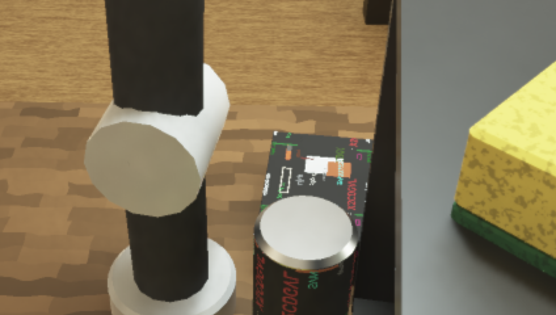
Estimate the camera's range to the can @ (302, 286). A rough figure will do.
It's roughly 47cm from the lens.
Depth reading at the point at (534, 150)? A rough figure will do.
I'd estimate 22cm.
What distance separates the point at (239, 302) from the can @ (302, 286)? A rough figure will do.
That's roughly 13cm.
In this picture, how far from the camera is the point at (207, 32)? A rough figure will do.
Maybe 258cm.
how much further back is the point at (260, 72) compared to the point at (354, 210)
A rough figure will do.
I'd say 179cm.
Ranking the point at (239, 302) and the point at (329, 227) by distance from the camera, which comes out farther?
the point at (239, 302)
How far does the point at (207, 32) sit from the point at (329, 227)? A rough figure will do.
Straight line: 217cm.
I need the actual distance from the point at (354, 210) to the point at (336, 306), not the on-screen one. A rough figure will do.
Roughly 12cm in a straight line.
